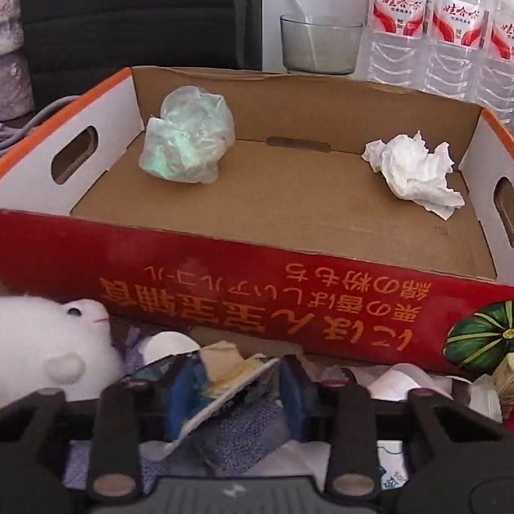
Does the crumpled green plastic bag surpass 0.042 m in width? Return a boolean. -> true
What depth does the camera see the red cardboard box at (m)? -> about 0.162 m
